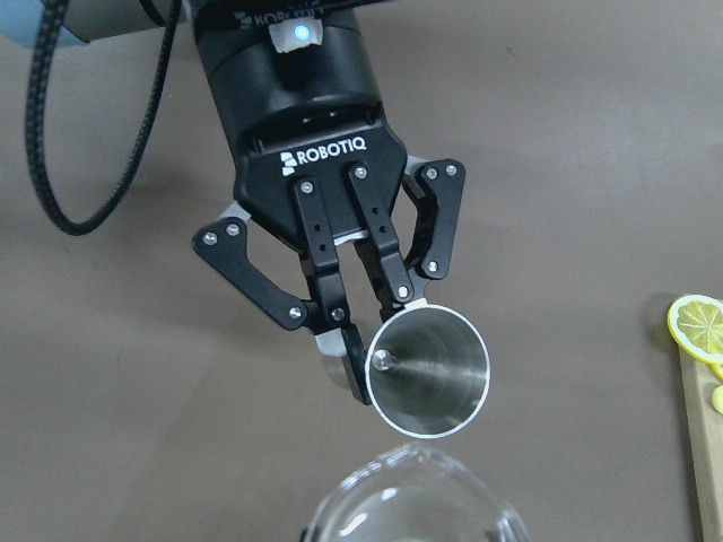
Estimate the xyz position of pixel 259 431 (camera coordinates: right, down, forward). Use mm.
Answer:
(-71, 112, 358)

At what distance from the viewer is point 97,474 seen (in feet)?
1.097

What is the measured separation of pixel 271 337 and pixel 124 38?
0.330 metres

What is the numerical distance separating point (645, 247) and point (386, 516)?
32.0cm

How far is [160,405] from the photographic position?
0.357 metres

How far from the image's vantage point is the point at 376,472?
35.6 centimetres

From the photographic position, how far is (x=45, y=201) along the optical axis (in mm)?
185

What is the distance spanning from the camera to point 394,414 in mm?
191

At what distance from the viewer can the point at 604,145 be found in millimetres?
512

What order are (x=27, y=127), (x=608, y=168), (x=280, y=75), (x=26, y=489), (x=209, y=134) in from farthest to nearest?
(x=608, y=168) → (x=209, y=134) → (x=26, y=489) → (x=280, y=75) → (x=27, y=127)

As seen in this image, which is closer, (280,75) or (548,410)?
(280,75)

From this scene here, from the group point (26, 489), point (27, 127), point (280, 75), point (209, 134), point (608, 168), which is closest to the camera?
point (27, 127)

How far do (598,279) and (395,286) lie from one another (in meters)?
0.291

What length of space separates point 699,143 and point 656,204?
0.104 metres

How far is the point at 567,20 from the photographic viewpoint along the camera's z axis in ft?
1.927

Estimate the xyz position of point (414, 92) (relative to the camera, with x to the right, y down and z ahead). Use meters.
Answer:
(0.050, -0.174, 0.511)

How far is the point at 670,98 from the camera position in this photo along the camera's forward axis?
0.552 meters

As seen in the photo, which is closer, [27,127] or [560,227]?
[27,127]

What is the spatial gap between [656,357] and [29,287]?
1.589 ft

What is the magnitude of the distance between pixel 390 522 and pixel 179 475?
14.2cm

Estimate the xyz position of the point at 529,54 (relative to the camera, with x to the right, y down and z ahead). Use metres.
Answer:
(0.177, -0.228, 0.555)

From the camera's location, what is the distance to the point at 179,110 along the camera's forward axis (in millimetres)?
467

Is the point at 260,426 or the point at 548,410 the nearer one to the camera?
the point at 260,426
